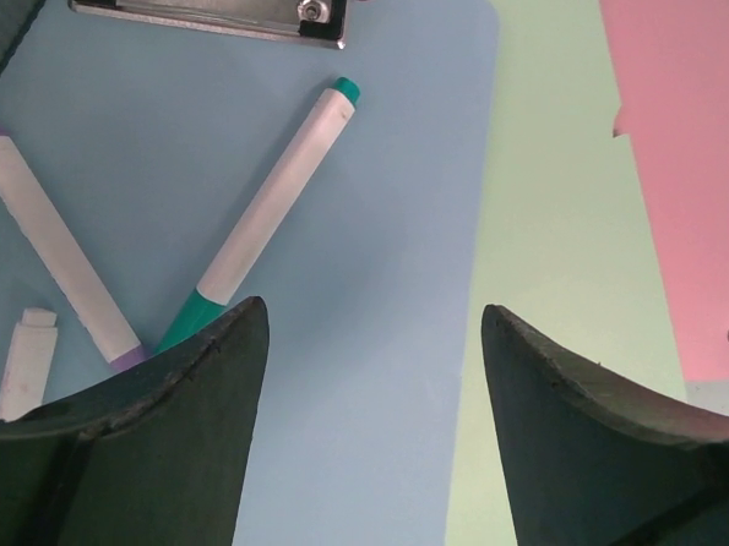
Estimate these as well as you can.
Q1. Suppose I rotate this shot 90° clockwise to make it portrait. Will the teal marker at (332, 112) sit lower or higher in the frame than the white marker at (32, 344)?
A1. Lower

Q2. Would nudging the white marker at (32, 344) a little to the right in the camera's view make the gap between the white marker at (32, 344) and the gripper smaller or larger?
A2. Smaller

